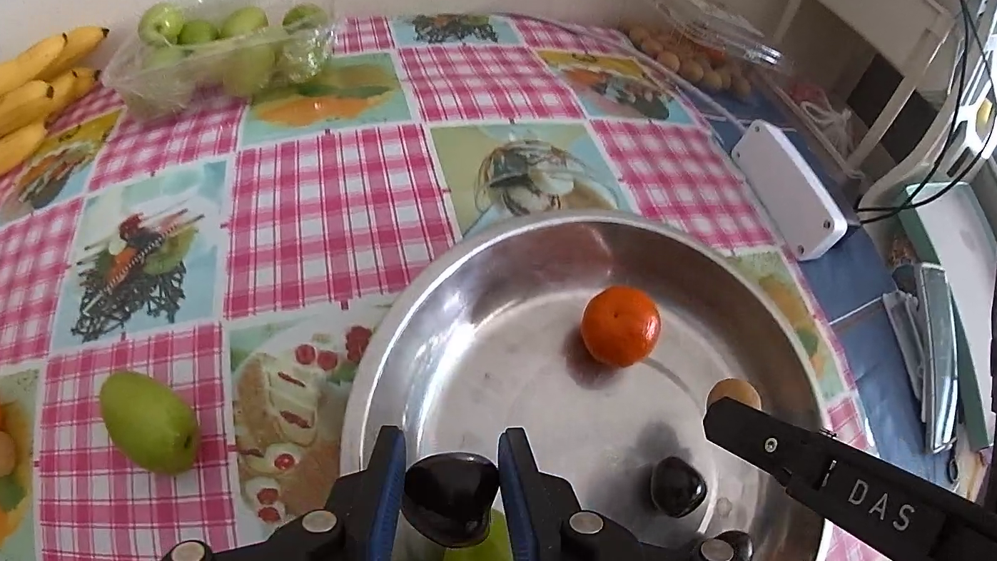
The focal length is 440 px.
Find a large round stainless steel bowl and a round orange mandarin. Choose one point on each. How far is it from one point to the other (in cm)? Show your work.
Large round stainless steel bowl: at (439, 320), depth ≈ 18.2 cm
Round orange mandarin: at (620, 326), depth ≈ 17.9 cm
Difference in the image plane ≈ 7.8 cm
Depth difference = 18.2 − 17.9 = 0.3 cm
Total distance = √(difference in the image plane² + depth difference²) = √(7.8² + 0.3²) = 7.8 cm
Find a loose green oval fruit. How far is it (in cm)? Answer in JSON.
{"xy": [147, 422], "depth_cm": 13.8}
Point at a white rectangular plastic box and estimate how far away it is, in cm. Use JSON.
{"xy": [792, 196], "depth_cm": 24.9}
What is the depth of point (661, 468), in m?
0.164
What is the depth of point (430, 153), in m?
0.255
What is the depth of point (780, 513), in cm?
15.9
